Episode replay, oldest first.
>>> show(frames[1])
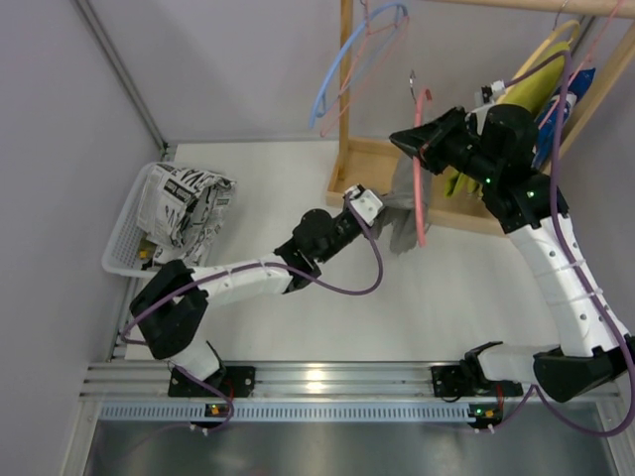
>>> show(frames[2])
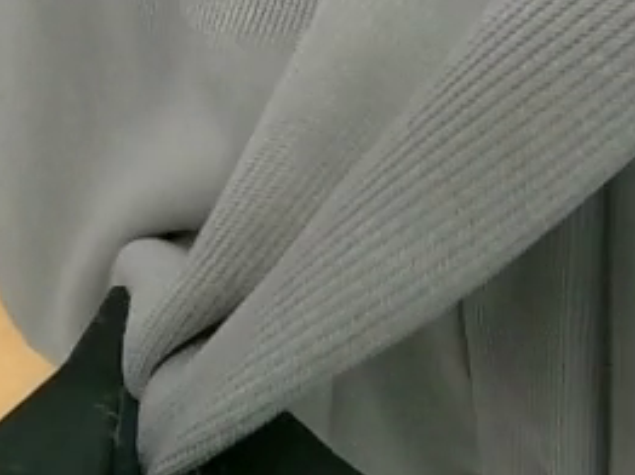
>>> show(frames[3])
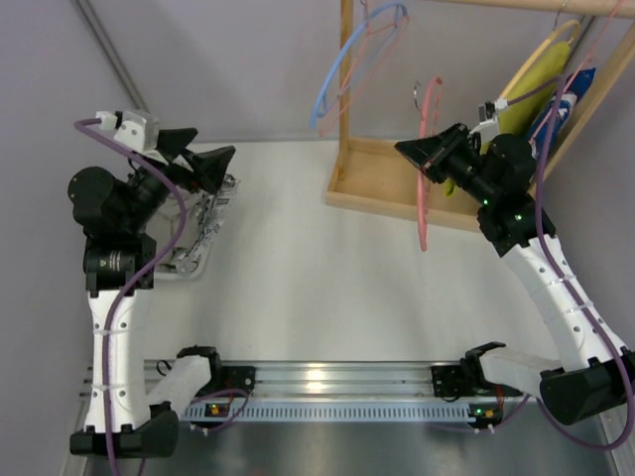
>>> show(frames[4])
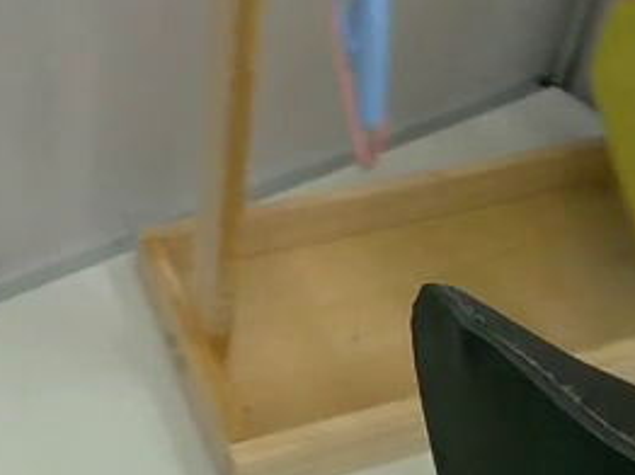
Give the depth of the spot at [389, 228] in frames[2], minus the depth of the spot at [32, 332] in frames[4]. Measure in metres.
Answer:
-0.667 meters
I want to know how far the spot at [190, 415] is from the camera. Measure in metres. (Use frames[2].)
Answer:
0.086 meters
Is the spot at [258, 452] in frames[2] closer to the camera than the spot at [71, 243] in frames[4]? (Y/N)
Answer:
Y
